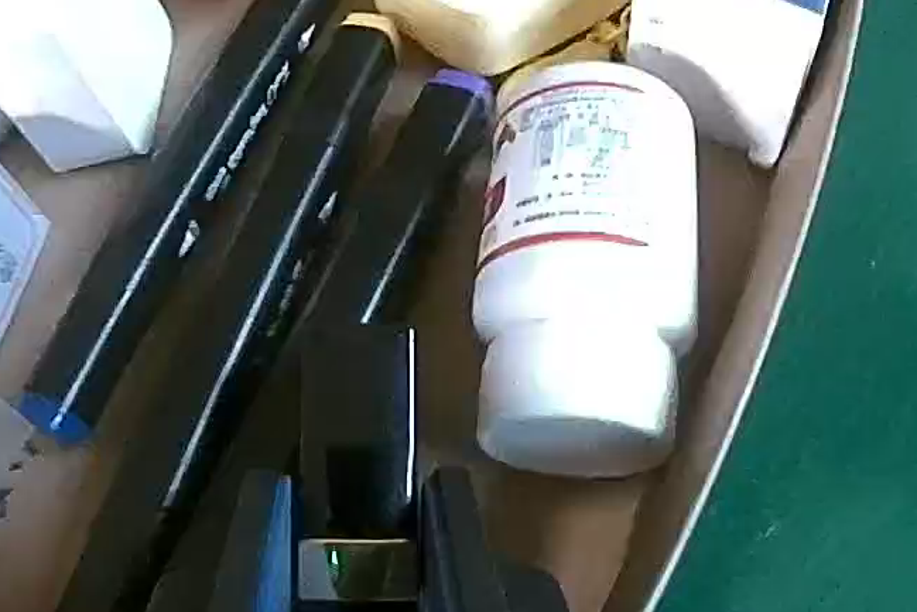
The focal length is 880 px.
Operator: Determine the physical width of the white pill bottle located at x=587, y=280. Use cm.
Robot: 3.1 cm.
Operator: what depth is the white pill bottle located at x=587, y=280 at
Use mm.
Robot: 113 mm.
